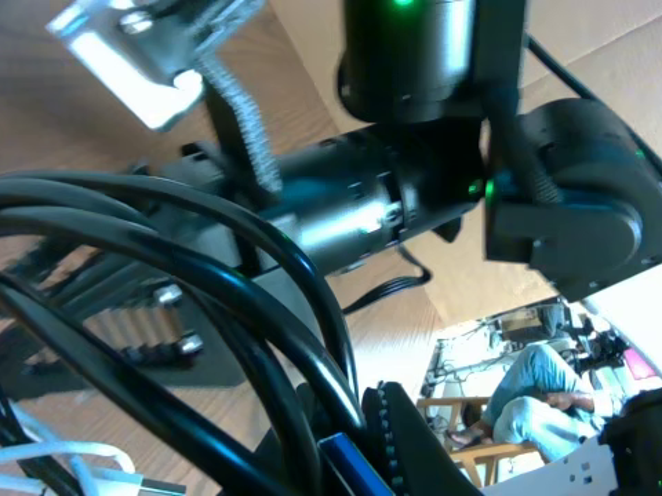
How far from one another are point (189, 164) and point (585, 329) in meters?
2.52

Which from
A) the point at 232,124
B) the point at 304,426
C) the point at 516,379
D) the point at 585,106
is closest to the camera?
the point at 304,426

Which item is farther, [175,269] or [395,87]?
[395,87]

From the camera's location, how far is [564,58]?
72.6 centimetres

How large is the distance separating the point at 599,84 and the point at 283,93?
0.54 meters

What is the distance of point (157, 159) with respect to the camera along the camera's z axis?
51.5cm

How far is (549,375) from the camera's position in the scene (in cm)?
190.5

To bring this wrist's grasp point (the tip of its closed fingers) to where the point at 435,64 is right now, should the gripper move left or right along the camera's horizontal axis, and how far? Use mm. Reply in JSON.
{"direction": "right", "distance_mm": 35}

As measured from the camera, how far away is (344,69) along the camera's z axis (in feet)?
0.60

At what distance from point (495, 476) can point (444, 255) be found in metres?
1.42

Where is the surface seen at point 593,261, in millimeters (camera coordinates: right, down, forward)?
(101, 5, 167)

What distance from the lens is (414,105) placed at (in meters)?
0.17

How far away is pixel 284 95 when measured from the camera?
2.601ft

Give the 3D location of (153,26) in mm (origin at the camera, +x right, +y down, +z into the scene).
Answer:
(-50, -62, 128)

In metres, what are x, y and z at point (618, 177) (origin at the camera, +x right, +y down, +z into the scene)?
(0.106, -0.026, 0.159)

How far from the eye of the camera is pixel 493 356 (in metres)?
3.40

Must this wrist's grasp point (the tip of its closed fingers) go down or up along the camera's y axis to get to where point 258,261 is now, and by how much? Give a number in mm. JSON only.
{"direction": "up", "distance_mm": 30}

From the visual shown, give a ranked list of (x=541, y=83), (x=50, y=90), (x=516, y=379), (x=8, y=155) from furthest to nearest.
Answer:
1. (x=516, y=379)
2. (x=541, y=83)
3. (x=50, y=90)
4. (x=8, y=155)

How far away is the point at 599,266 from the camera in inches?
6.63

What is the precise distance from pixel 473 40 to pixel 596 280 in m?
0.11

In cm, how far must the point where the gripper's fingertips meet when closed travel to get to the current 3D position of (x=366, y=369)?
63.2

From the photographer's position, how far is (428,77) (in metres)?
0.16

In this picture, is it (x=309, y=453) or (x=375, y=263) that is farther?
(x=375, y=263)

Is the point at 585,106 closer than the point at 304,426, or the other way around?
the point at 304,426

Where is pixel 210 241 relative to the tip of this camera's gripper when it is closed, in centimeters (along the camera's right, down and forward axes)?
(-4.2, -3.6, 4.9)

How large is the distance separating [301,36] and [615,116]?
2.616 ft

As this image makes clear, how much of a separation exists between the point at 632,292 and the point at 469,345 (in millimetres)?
3543
